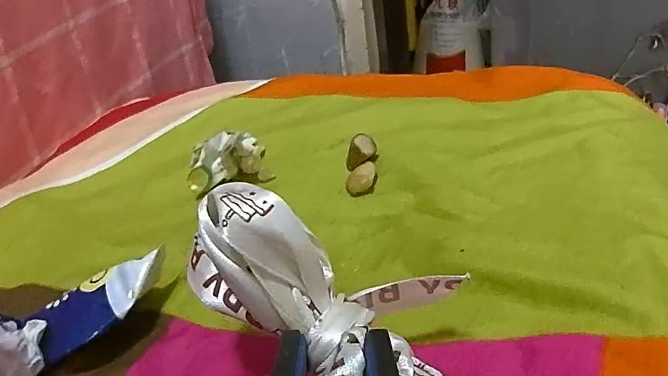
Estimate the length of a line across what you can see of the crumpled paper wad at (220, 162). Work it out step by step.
Real size ≈ 4.6 cm
Opposite edges: (189, 170), (264, 151)
Size in the image = √((264 − 189)² + (170 − 151)²) = 77 px
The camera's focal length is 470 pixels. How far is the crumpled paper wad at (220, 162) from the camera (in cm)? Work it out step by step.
Depth = focal length × real size ÷ size in the image = 470 × 4.6 ÷ 77 = 28.1 cm
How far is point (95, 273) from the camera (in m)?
0.21
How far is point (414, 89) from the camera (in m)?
0.34
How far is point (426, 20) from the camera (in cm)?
150.1
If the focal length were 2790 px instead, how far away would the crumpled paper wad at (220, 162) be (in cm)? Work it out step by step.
Depth = focal length × real size ÷ size in the image = 2790 × 4.6 ÷ 77 = 166.7 cm
